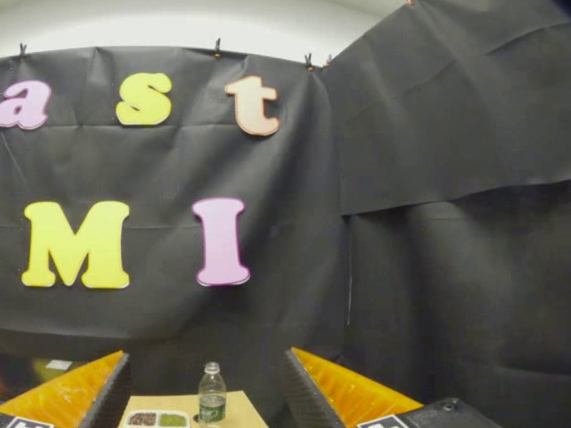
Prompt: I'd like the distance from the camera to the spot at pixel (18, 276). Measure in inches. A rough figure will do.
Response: About 26 in

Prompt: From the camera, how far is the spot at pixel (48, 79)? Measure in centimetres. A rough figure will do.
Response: About 78 cm

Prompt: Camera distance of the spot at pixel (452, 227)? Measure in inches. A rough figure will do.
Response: About 30 in

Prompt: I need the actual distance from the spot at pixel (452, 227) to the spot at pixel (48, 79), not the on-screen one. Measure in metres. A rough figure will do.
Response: About 1.43 m

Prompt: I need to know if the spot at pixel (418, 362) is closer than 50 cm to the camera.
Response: No

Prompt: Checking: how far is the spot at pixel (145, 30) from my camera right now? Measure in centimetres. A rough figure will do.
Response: About 104 cm

